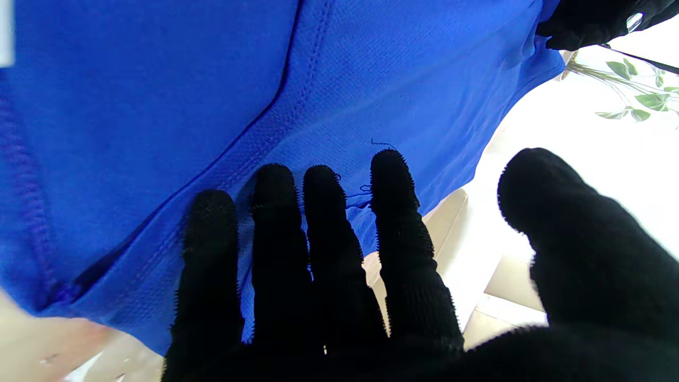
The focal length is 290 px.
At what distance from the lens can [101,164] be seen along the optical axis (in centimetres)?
8.8

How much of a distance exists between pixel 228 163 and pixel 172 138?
0.070ft

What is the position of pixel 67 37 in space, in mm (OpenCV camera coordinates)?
(-66, -37, 68)

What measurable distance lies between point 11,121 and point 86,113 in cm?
1.5

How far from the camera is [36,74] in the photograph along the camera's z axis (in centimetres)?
6.8

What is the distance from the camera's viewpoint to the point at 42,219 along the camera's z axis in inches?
3.30

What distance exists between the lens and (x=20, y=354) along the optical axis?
0.320 ft

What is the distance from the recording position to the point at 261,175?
11.7 centimetres

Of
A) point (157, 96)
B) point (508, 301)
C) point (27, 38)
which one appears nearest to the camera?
point (27, 38)

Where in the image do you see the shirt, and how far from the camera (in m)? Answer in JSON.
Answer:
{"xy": [159, 79], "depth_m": 0.088}

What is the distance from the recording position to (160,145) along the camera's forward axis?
3.86 inches

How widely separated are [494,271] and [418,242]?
1.573 feet

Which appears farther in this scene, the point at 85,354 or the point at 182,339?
the point at 85,354

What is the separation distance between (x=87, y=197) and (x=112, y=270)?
0.030m

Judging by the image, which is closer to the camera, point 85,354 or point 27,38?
point 27,38

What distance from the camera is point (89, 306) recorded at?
10.3cm

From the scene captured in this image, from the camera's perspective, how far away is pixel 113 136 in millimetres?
87

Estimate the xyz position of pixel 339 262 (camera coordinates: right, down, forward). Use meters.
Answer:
(0.000, 0.025, 0.103)
